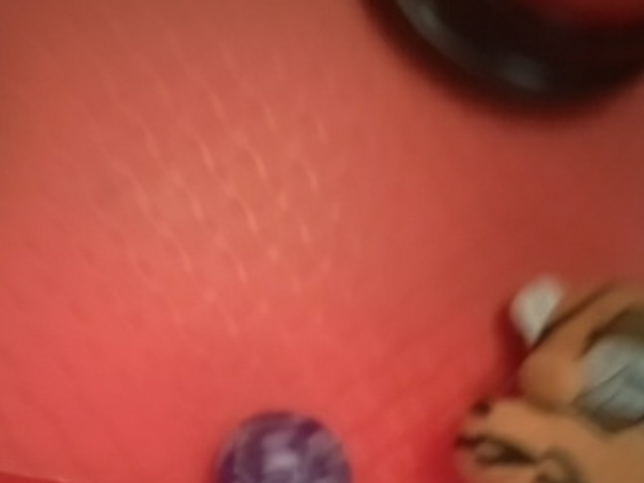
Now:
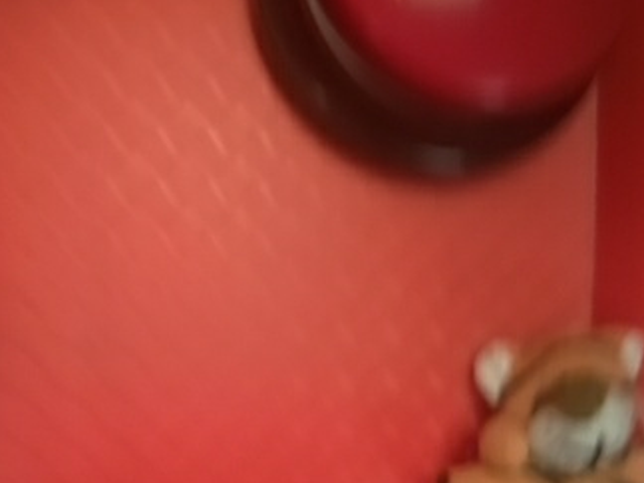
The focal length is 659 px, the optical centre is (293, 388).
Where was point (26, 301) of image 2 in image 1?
[51, 128]
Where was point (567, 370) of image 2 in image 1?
[631, 304]
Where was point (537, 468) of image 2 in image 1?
[588, 410]
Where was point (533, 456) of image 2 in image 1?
[585, 394]
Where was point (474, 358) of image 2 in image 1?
[519, 292]
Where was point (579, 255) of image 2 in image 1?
[640, 219]
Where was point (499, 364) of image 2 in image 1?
[546, 301]
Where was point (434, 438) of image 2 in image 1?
[470, 378]
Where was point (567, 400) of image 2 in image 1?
[633, 332]
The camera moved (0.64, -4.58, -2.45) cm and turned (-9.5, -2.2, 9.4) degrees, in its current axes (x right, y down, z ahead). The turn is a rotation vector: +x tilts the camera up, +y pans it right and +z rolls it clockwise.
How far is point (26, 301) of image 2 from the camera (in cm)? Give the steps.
In image 1: (51, 128)
Lens distortion: small
With the camera's turn undone = (51, 128) rotated by (9.5, 2.2, -9.4) degrees = (11, 43)
Parallax in y = 43 - 301 = -258 px
Pixels from centre = 43 - 388 = -345 px
Depth = (focal length × move down - pixels from centre × move ahead) / parallax = (659 × (-4.58) - (-345) × (-2.45)) / (-258) = (-3018.22 - 845.25) / (-258) = -3863.47 / (-258) = 15.0 cm
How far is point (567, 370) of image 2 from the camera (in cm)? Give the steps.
In image 1: (631, 304)
Lens distortion: small
With the camera's turn undone = (631, 304) rotated by (9.5, 2.2, -9.4) degrees = (650, 126)
Parallax in y = 126 - 370 = -244 px
Pixels from centre = 126 - 388 = -262 px
Depth = (focal length × move down - pixels from centre × move ahead) / parallax = (659 × (-4.58) - (-262) × (-2.45)) / (-244) = (-3018.22 - 641.9) / (-244) = -3660.12 / (-244) = 15.0 cm
